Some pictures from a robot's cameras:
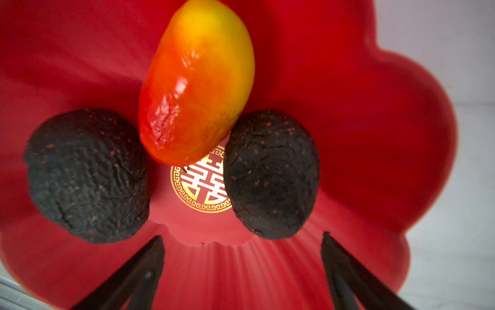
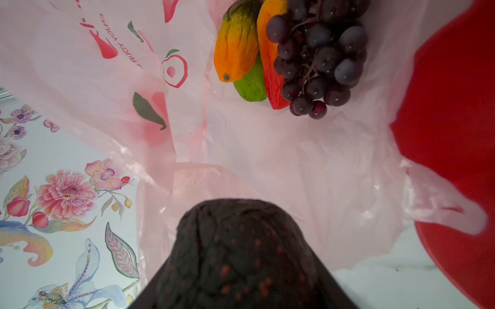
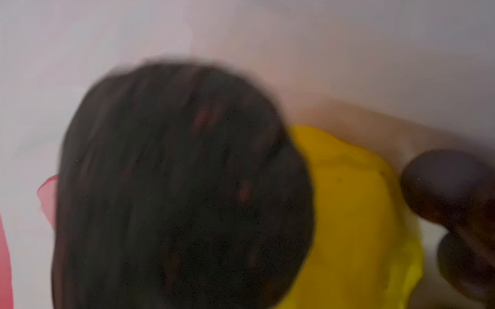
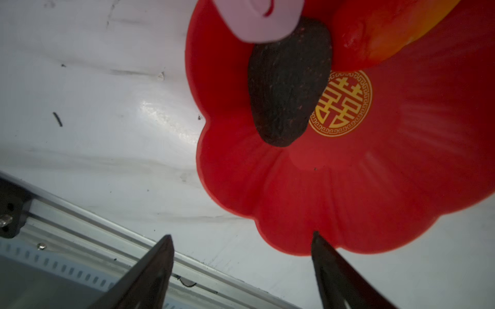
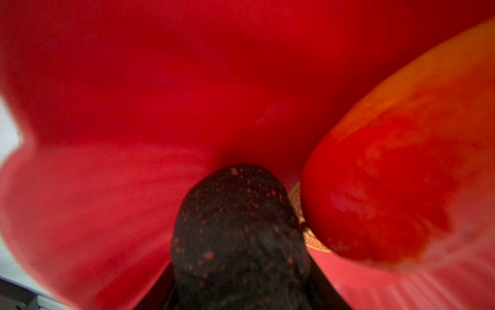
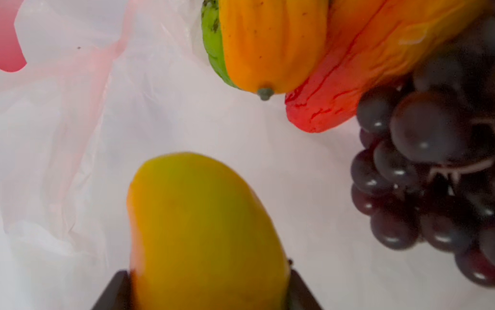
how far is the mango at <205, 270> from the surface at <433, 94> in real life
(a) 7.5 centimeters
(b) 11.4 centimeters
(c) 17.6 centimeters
(a)
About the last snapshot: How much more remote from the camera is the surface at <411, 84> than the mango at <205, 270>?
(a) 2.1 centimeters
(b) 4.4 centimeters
(b)
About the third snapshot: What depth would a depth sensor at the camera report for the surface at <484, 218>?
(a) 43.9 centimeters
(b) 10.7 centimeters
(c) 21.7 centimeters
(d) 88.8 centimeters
(b)
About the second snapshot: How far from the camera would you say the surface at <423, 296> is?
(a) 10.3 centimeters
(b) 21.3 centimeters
(b)
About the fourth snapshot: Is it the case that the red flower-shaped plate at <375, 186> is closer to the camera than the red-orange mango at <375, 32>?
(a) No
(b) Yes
(a)
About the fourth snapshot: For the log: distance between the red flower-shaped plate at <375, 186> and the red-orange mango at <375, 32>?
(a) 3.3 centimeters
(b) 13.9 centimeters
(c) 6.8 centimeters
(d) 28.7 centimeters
(b)
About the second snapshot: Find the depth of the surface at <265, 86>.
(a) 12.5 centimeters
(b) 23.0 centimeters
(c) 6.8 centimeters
(b)
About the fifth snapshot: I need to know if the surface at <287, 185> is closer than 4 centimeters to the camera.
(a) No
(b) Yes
(a)
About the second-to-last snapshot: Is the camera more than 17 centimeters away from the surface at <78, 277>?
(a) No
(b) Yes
(a)
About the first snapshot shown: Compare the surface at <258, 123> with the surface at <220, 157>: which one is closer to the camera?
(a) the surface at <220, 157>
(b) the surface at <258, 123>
(b)
